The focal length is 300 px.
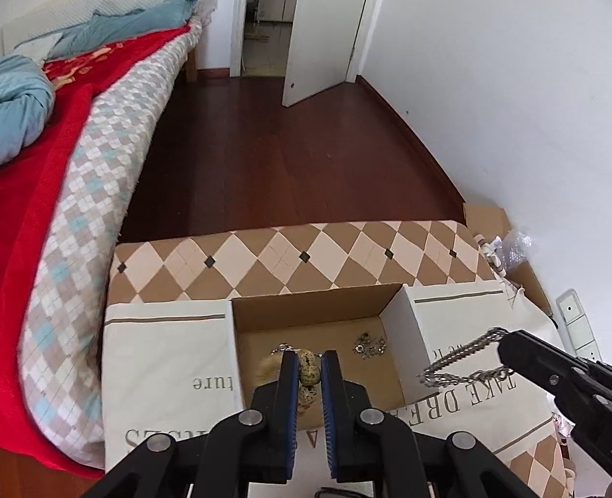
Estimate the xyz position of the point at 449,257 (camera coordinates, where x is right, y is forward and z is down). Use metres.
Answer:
(0.224, 0.429, 0.009)

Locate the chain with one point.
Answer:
(472, 346)

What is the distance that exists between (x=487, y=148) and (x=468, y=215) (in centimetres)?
39.5

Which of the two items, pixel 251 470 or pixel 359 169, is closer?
pixel 251 470

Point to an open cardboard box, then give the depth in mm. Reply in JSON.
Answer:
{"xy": [319, 308], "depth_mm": 299}

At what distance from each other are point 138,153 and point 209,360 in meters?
0.475

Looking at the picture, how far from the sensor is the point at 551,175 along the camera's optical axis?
2.351 feet

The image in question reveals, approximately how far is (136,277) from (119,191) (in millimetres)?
208

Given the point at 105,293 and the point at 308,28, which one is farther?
the point at 308,28

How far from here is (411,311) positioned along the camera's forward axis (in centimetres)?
27.9

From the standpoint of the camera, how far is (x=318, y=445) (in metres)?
0.246

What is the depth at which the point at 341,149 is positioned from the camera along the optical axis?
4.572 feet

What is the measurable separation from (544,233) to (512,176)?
9.89 inches

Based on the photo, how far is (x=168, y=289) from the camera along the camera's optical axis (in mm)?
327

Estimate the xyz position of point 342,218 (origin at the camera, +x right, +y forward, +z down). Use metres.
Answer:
(0.134, 1.093, -0.112)

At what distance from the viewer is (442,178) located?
130.3cm

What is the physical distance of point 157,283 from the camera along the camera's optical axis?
0.329 meters

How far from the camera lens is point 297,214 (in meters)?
1.067

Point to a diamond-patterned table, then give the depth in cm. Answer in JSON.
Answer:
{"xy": [285, 256], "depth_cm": 38.0}

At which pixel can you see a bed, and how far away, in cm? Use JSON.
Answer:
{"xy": [77, 179], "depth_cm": 39.4}

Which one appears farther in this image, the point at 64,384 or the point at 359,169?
the point at 359,169

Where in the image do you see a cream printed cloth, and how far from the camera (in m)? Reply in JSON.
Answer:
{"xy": [164, 359], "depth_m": 0.275}
